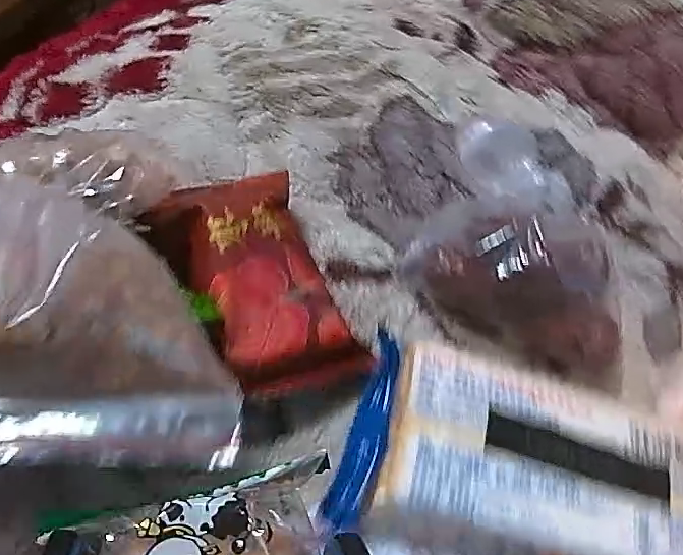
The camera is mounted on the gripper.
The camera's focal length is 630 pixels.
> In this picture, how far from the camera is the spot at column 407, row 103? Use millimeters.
about 265mm
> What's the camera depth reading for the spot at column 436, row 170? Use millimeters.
about 245mm
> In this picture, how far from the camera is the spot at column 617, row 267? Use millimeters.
about 247mm
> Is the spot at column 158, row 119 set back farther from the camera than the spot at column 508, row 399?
yes
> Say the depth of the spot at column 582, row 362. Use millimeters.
about 205mm
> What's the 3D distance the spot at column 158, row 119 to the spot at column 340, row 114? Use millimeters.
about 73mm
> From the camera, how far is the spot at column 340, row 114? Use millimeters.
about 254mm
